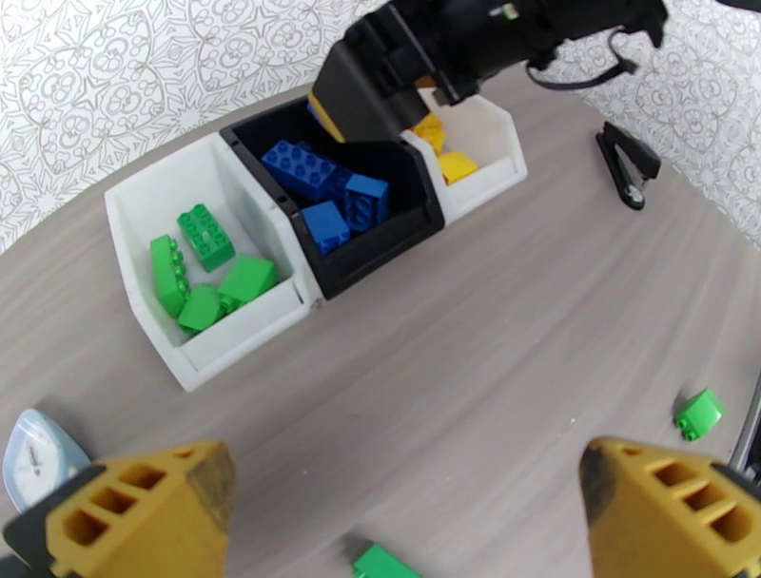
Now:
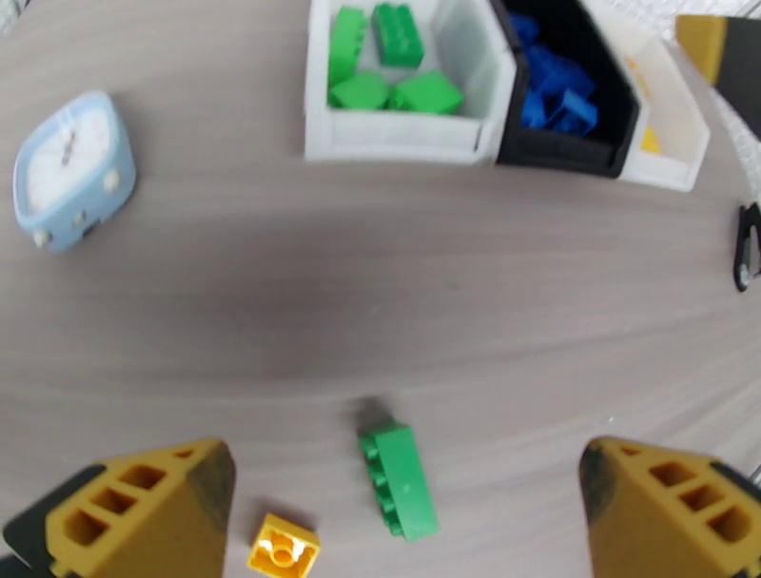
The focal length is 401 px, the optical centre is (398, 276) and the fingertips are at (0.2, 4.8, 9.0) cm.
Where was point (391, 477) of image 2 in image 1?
out of view
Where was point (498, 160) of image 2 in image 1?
[326, 296]
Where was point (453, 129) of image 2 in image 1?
[274, 299]
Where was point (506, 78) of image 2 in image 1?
[285, 229]
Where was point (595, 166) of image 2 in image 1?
[418, 233]
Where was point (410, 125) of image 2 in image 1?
[241, 318]
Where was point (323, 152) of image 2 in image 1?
[195, 380]
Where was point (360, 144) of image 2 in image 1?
[214, 358]
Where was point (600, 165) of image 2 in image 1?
[421, 228]
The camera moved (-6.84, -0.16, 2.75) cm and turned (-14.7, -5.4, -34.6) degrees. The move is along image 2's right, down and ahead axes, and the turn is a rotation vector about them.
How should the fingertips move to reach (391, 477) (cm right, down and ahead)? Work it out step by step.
In image 1: out of view, so can't triangulate
Estimated depth ≈ 17.8 cm
Right of the camera ≈ -0.4 cm
Down from the camera ≈ 10.0 cm
From the fingertips = (right, down, depth) − fingertips = (-0.4, 10.0, 17.8) − (0.2, 4.8, 9.0) = (-0.6, 5.2, 8.8) cm
If I closed now, would that point be between the fingertips? no
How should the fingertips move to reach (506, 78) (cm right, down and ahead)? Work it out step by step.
In image 1: (285, 229)
Lens distortion: too large to triangulate
Estimated depth ≈ 21.1 cm
Right of the camera ≈ 6.5 cm
Down from the camera ≈ -11.8 cm
From the fingertips = (right, down, depth) − fingertips = (6.5, -11.8, 21.1) − (0.2, 4.8, 9.0) = (6.3, -16.6, 12.1) cm
If I closed now, would that point be between the fingertips? no
